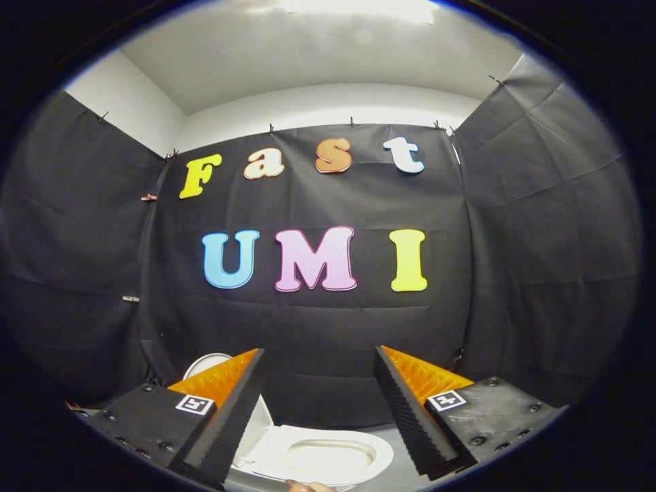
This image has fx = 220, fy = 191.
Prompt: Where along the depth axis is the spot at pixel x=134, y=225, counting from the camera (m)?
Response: 1.008

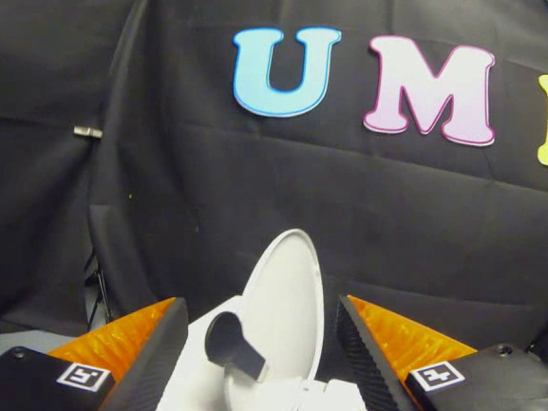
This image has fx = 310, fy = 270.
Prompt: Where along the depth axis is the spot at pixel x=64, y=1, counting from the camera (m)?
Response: 0.679

